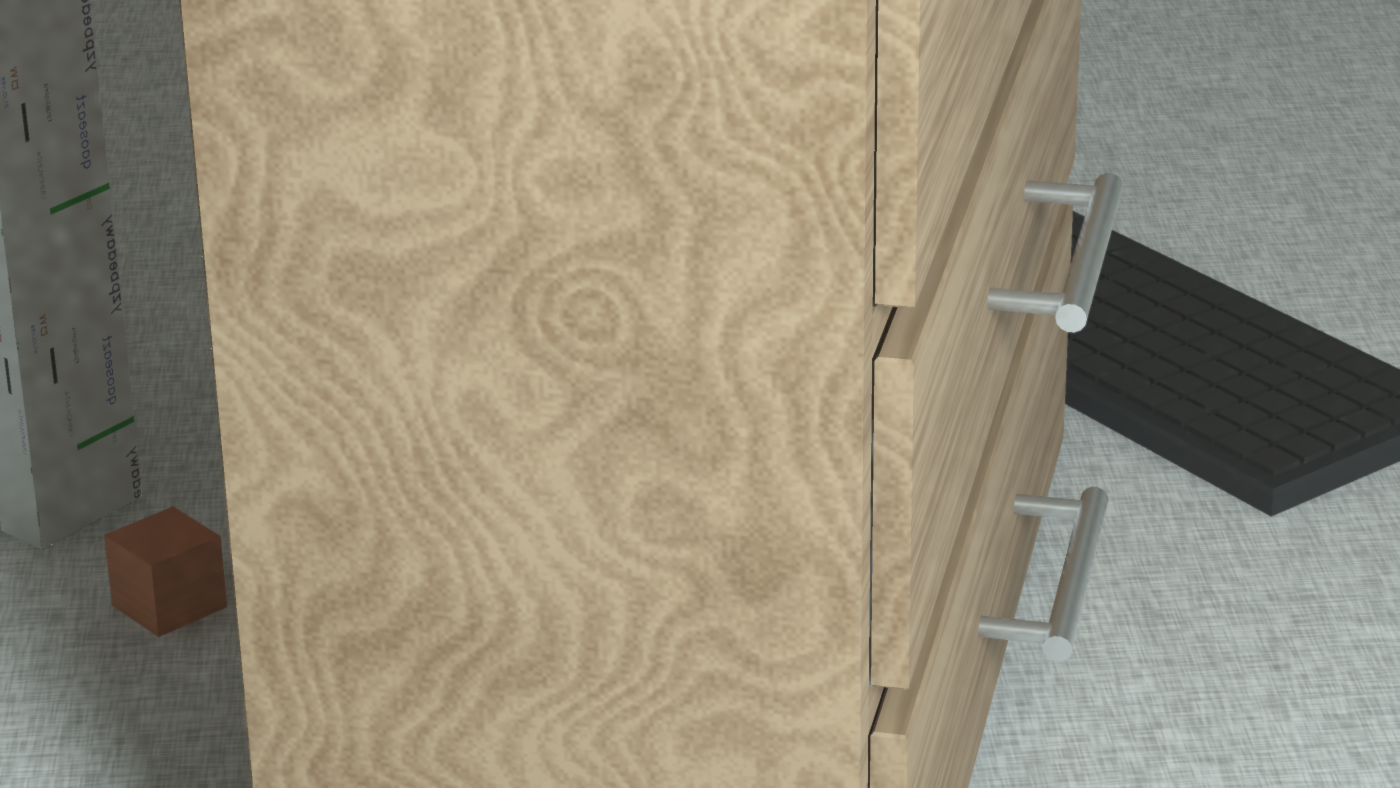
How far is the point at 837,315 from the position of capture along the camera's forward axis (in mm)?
986

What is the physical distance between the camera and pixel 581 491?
1.03 metres

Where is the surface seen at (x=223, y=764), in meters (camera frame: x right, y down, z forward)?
(-0.184, 0.143, 1.303)

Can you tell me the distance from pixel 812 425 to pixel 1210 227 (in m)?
0.76

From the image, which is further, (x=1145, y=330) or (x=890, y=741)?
(x=1145, y=330)

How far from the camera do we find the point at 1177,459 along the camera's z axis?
1.50 meters

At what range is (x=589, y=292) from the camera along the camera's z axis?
100.1 centimetres

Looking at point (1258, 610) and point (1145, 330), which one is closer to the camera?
point (1258, 610)

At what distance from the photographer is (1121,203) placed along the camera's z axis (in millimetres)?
1752

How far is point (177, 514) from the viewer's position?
4.617 ft

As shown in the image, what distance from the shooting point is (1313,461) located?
4.840 ft

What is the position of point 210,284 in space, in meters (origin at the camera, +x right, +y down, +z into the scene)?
(-0.150, -0.033, 1.029)

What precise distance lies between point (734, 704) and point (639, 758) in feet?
0.13

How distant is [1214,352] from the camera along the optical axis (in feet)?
5.13

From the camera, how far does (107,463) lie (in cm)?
146.7

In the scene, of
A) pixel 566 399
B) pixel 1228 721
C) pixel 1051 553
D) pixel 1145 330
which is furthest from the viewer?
pixel 1145 330

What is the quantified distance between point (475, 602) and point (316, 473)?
2.54 inches

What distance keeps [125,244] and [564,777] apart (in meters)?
0.72

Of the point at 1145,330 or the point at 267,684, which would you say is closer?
the point at 267,684

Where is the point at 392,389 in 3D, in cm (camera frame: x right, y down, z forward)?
(-9.4, -0.1, 103.2)

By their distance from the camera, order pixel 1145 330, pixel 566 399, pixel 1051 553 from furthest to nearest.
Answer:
pixel 1145 330 → pixel 1051 553 → pixel 566 399

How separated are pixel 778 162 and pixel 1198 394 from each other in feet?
1.96

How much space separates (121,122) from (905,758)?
3.009ft
